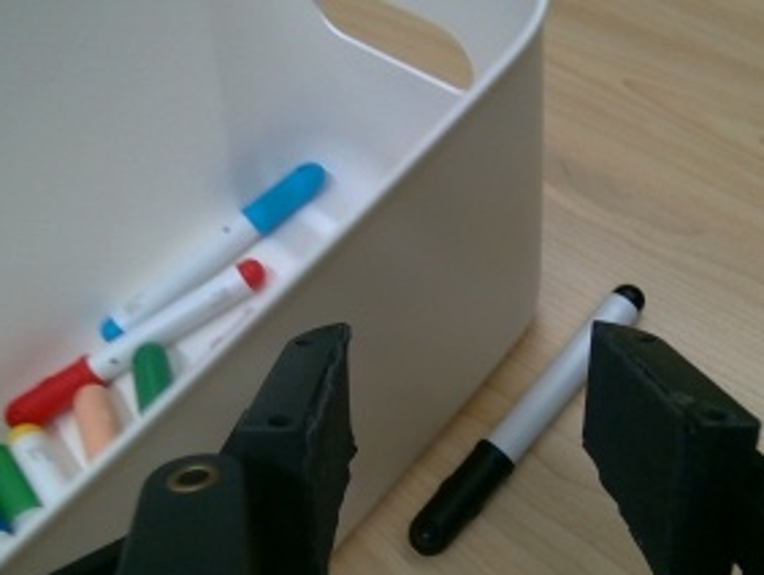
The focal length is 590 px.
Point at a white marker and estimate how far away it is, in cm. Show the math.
Position in the image: (33, 408)
Edges: (8, 424), (261, 266)
Size in pixels = sqrt((261 - 8)**2 + (424 - 266)**2) = 298 px
True size ~ 13.3 cm
Depth = focal length * true size / size in pixels = 590 * 13.3 / 298 = 26.3 cm
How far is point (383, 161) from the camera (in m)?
0.276
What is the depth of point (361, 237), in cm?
11.8
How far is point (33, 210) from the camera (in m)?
0.238
